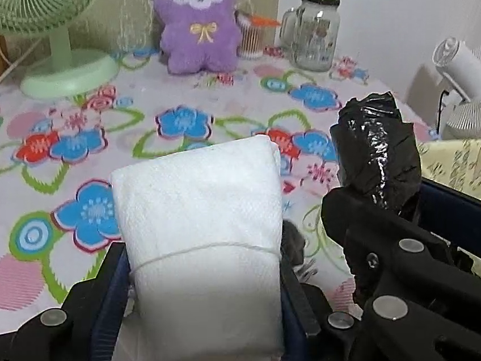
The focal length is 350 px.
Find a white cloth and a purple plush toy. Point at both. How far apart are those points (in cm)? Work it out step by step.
White cloth: at (197, 214), depth ~ 10.5 cm
Purple plush toy: at (194, 1), depth ~ 53.1 cm
Gap across the image ~ 27.7 cm
Depth gap = 53.1 - 10.5 = 42.6 cm
Distance = sqrt(gap across the image**2 + depth gap**2) = sqrt(27.7**2 + 42.6**2) = 50.8 cm
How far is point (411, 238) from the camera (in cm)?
7.8
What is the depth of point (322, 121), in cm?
45.9
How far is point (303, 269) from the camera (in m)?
0.272
